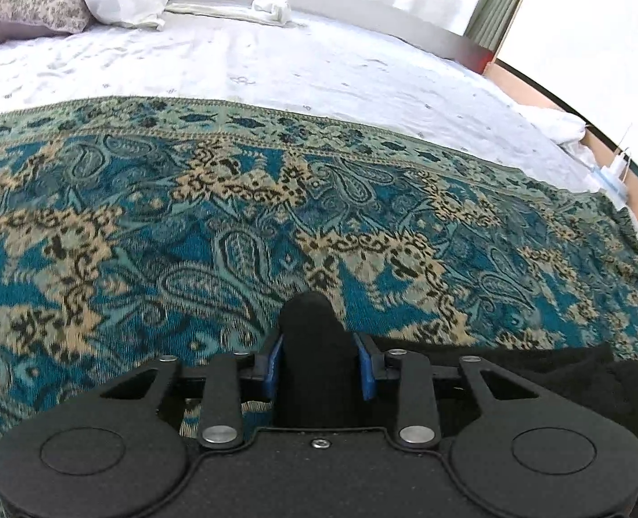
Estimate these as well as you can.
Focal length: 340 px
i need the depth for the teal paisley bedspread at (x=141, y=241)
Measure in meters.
0.181m

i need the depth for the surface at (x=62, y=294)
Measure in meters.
0.142m

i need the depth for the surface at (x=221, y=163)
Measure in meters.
0.253m

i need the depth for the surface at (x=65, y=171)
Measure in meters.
0.197m

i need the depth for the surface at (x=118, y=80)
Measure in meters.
0.322m

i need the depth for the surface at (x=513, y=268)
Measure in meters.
0.280m

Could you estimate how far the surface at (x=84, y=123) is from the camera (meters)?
0.242m

